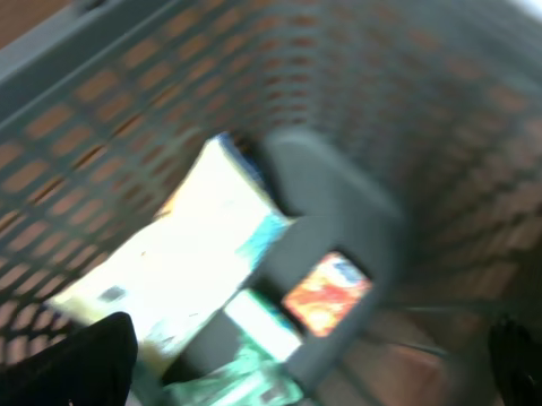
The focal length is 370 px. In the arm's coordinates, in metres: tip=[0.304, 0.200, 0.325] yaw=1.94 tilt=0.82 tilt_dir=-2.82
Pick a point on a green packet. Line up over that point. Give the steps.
Green packet: at (250, 383)
Where the gripper would land: (294, 339)
Error right in the picture ≈ -0.040 m
Error up in the picture ≈ -0.039 m
Picture right, in the arm's axes = (cos(yaw), sin(yaw)) = (cos(1.94), sin(1.94)) = (-0.361, 0.933)
Picture up, in the arm's axes = (-sin(yaw), cos(yaw)) = (-0.933, -0.361)
Move = error right * picture right + error up * picture up = -0.040 * (-0.361, 0.933) + (-0.039) * (-0.933, -0.361) = (0.051, -0.023) m
Target = tip + move = (0.304, 0.200) + (0.051, -0.023) = (0.355, 0.177) m
Length of the move = sqrt(0.051^2 + (-0.023)^2) = 0.056 m
Lined up to begin with (within 0.02 m)? 0.056 >= 0.02, so no
